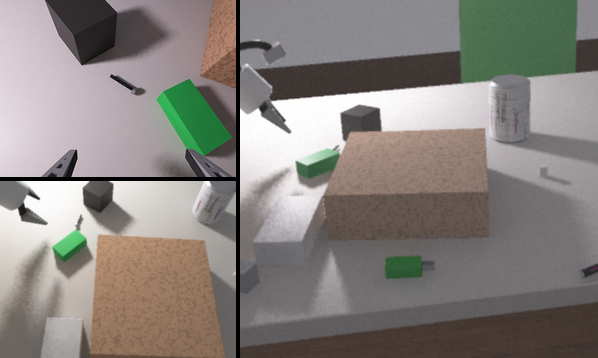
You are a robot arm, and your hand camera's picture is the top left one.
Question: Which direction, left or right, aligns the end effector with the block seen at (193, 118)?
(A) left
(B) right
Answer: B

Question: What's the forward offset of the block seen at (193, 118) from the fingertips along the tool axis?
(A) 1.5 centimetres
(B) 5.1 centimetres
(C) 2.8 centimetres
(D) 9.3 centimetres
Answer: B

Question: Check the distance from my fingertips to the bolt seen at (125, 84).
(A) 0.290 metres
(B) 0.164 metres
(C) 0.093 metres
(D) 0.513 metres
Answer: C

